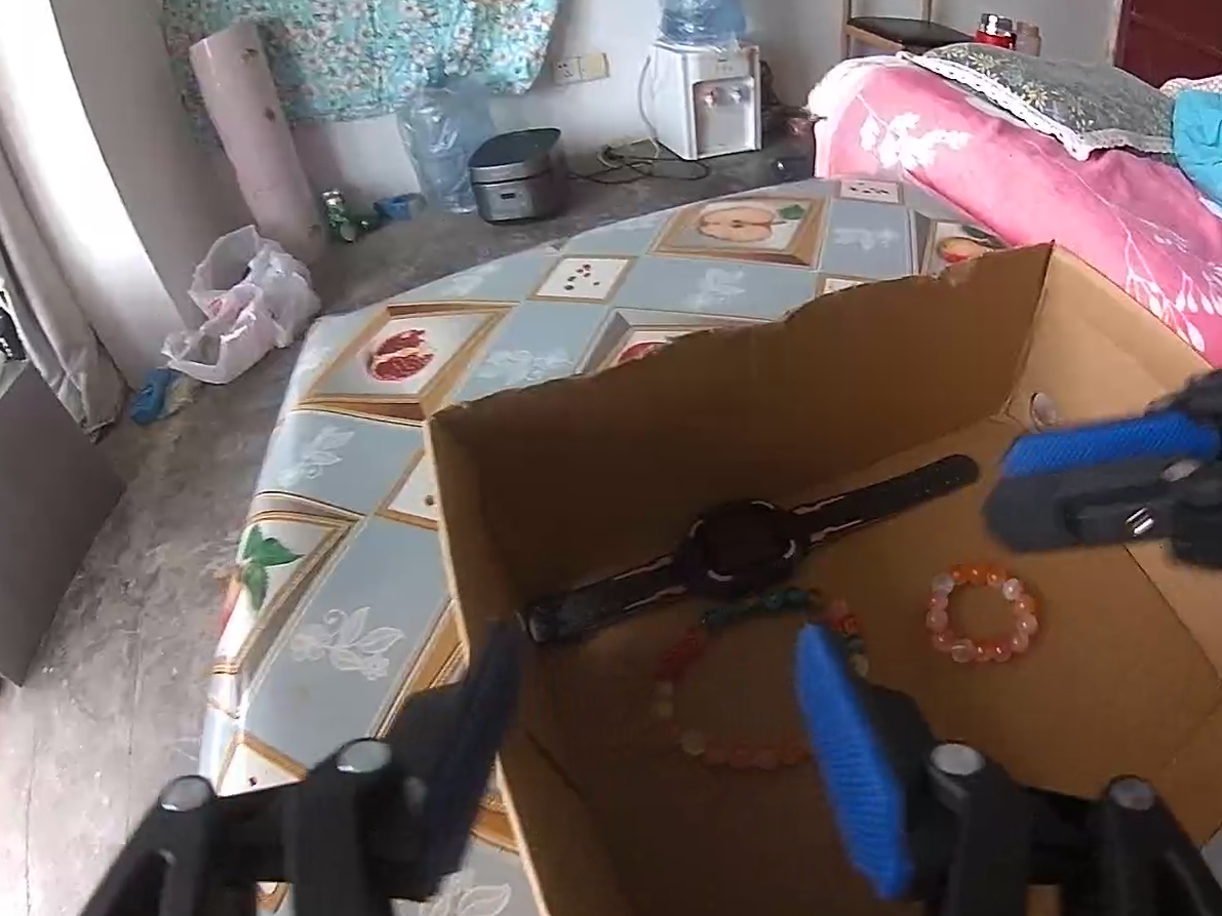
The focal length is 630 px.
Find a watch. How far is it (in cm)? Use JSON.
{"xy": [733, 551], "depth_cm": 28.2}
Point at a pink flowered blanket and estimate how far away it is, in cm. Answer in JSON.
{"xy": [1114, 207], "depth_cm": 44.7}
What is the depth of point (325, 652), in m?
0.285
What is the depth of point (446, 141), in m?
1.553
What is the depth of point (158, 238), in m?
1.153
